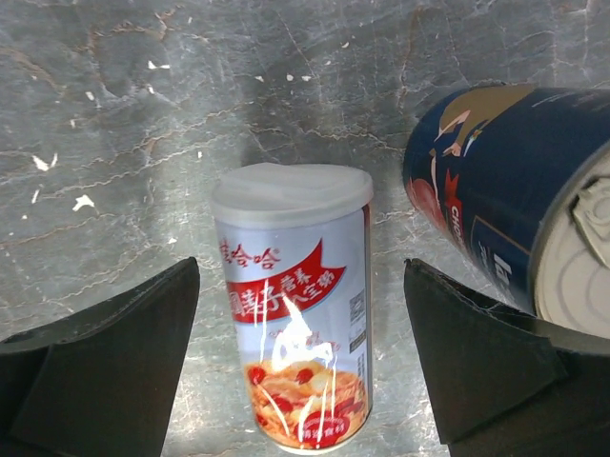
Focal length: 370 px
Estimate, in the real 3D scene, the distance from pixel x=37, y=49 to the glossy dark-blue metal-ended cylinder @ x=496, y=181. A rough figure will do. 188 mm
How far does the grey marbled table @ x=114, y=114 lie from the point of view of this shot? A rough figure will do. 169 mm
how far is pixel x=77, y=202 from the grey marbled table @ x=114, y=114 in real life
A rough figure will do. 49 mm
